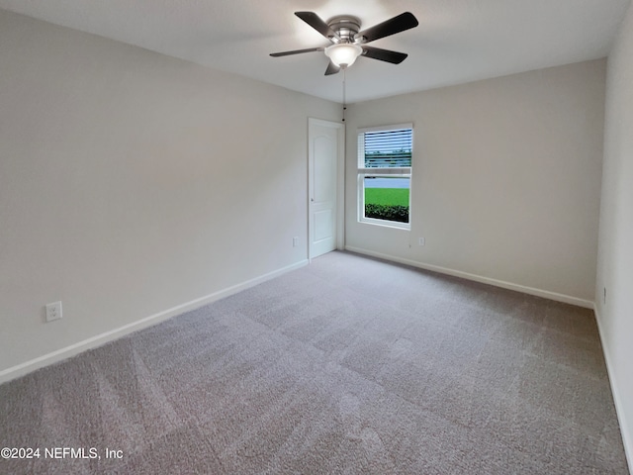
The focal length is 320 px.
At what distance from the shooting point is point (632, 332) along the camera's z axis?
1597mm

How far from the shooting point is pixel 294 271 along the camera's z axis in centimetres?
434

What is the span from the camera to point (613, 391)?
196 centimetres

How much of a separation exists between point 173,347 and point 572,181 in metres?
3.99

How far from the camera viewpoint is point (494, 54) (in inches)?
110

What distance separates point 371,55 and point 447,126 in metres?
2.05

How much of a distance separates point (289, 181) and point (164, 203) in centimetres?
169

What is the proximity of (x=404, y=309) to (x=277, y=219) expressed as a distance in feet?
6.27

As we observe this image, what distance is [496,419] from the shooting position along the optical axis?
1.80m

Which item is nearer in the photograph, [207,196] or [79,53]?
[79,53]

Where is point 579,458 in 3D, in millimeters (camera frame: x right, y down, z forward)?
(1283, 1080, 1546)

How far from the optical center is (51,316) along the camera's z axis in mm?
2346

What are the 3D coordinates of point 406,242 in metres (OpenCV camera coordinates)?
(1.31, 0.08, 4.59)

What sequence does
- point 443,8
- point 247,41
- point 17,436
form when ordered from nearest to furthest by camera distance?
point 17,436 < point 443,8 < point 247,41

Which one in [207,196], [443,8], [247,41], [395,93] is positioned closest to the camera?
[443,8]

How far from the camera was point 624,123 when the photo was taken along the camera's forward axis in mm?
1957

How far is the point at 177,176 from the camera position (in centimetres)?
300

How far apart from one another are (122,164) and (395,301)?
2861 mm

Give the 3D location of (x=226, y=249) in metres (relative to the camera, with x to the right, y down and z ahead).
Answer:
(-1.01, 0.14, 3.52)

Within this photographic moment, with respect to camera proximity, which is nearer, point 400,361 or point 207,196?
point 400,361

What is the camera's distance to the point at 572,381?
82.7 inches

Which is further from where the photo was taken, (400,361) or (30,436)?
(400,361)

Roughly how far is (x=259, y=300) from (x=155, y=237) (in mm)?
1218
